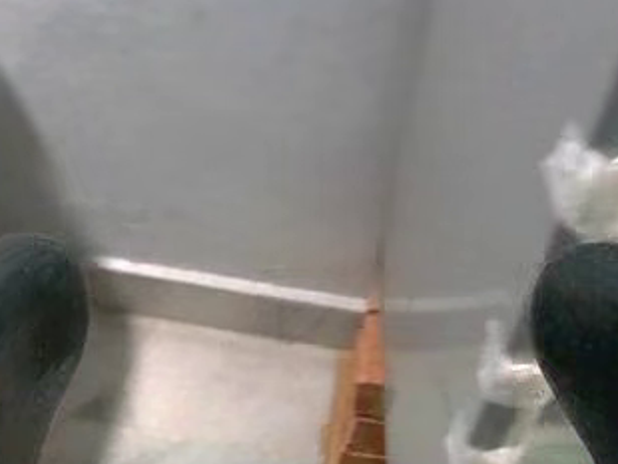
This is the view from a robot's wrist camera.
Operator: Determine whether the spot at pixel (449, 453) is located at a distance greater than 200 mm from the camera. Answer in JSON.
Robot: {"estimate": true}
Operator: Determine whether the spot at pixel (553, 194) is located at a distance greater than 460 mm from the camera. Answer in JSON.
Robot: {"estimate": false}
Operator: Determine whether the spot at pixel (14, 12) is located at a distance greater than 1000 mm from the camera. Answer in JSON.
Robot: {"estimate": false}
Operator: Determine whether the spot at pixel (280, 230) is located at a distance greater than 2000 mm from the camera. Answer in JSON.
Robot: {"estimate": false}
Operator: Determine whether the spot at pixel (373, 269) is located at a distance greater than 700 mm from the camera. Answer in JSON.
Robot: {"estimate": true}
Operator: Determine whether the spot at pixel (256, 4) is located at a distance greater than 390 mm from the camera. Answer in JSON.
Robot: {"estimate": true}
